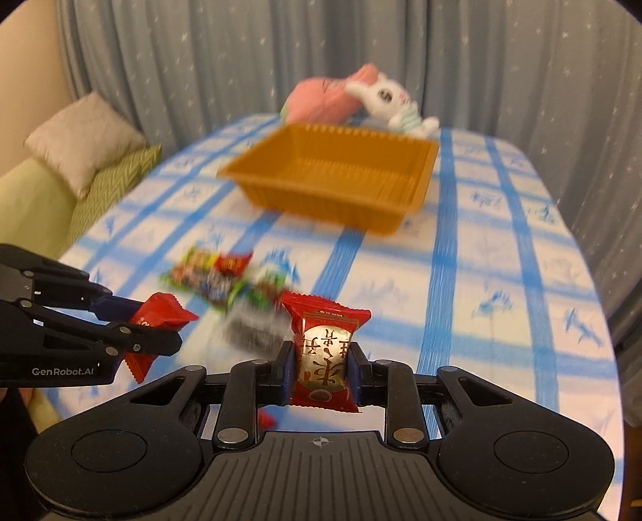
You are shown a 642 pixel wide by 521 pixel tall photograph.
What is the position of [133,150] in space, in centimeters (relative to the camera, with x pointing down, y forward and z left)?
(-54.8, 103.2, 81.2)

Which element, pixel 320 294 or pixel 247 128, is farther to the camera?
pixel 247 128

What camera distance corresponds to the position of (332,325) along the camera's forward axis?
0.133 meters

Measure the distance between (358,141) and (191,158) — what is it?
0.386 meters

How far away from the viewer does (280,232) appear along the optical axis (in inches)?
15.07

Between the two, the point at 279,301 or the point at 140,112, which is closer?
the point at 279,301

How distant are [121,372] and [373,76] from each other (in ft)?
2.137

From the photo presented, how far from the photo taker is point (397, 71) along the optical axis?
0.626 m

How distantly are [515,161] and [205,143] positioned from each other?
746mm

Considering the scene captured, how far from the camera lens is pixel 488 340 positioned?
9.79 inches

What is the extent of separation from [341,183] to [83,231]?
0.970 meters

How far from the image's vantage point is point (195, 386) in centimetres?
7.5

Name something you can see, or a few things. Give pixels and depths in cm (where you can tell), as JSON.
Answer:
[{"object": "beige cushion", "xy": [84, 136], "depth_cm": 81.9}, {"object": "orange tray", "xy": [257, 176]}]

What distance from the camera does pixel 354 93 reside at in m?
0.516

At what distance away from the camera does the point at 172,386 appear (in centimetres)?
7.6

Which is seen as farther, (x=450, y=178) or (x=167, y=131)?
(x=167, y=131)

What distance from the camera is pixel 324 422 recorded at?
21.1 cm

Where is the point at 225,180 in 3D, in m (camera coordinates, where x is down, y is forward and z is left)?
(-0.175, 0.503, 0.172)
